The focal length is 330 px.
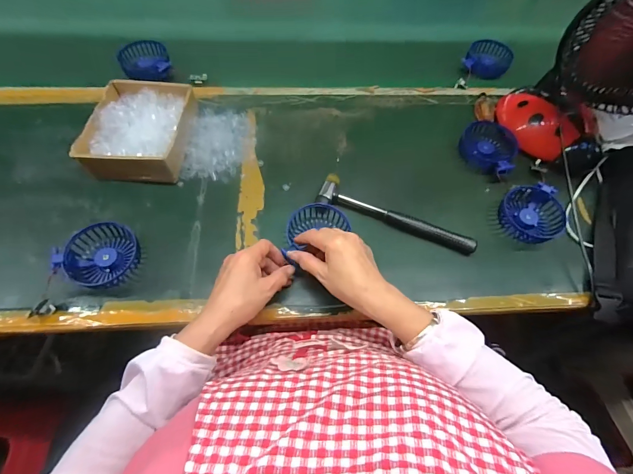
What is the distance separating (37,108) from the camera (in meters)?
0.59

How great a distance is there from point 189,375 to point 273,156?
0.36 meters

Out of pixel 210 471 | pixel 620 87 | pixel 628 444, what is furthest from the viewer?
pixel 628 444

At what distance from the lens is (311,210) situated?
0.49 m

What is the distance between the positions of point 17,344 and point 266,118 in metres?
0.82

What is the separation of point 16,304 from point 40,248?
0.08 m

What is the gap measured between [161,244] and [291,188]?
0.21 metres

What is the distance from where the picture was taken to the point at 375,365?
0.31 metres

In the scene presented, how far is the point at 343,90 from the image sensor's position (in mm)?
628

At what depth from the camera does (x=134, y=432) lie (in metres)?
0.31

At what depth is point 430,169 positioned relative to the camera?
57.8 centimetres

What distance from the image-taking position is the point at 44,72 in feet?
3.00

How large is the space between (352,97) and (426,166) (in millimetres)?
187

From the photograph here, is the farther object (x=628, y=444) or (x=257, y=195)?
(x=628, y=444)

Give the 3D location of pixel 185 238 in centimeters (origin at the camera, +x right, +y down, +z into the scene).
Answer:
(-19.0, 0.2, 48.5)

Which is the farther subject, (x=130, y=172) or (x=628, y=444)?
(x=628, y=444)

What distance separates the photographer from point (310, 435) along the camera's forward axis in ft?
0.79

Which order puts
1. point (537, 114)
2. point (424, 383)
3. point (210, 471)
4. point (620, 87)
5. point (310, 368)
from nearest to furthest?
1. point (210, 471)
2. point (424, 383)
3. point (310, 368)
4. point (620, 87)
5. point (537, 114)

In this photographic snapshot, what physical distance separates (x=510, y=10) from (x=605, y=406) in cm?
112.0

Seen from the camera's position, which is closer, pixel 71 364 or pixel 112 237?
pixel 112 237

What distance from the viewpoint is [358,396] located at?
0.27 m

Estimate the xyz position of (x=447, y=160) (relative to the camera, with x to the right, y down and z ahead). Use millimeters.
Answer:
(226, -133, 576)

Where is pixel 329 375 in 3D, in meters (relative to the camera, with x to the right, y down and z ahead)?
(0.011, 0.124, 0.297)
